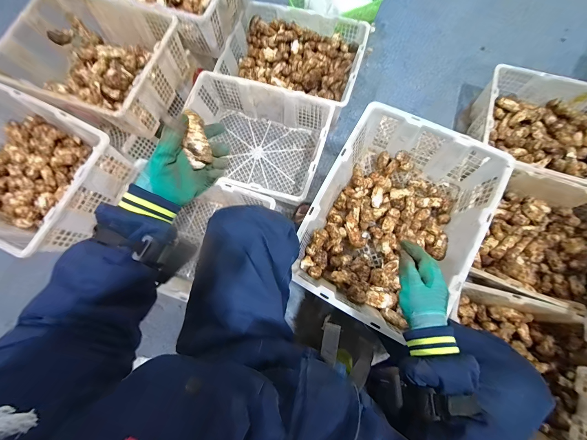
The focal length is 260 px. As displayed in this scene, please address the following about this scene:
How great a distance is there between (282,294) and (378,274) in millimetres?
251

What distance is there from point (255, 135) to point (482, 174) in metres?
0.72

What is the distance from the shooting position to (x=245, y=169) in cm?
95.0

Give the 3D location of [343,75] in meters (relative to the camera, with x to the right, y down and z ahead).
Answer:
(0.178, -0.509, 0.918)

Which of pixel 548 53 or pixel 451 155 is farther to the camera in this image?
pixel 548 53

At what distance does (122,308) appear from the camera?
317 millimetres

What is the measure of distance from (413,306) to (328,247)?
0.34 m

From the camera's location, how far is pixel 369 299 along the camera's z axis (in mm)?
623

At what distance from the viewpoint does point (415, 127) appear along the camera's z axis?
0.61 meters

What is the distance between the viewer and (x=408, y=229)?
2.173 ft

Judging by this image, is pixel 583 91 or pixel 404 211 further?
pixel 583 91

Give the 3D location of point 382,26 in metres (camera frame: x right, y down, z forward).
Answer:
(0.357, -0.776, 1.042)

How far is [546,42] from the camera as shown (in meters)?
1.02

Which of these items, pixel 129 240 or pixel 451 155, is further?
pixel 451 155

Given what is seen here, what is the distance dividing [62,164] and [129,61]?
1.290ft

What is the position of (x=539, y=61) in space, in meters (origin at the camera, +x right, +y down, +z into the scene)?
(0.941, -0.606, 0.992)

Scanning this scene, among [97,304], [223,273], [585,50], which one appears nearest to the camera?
[97,304]

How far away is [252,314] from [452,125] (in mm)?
976

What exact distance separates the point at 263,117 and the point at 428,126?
59.3 centimetres

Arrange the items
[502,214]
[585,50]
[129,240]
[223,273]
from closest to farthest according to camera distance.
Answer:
[129,240] < [223,273] < [502,214] < [585,50]

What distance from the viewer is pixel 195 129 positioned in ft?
1.22

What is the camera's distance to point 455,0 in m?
1.08

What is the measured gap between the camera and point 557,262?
0.77 meters
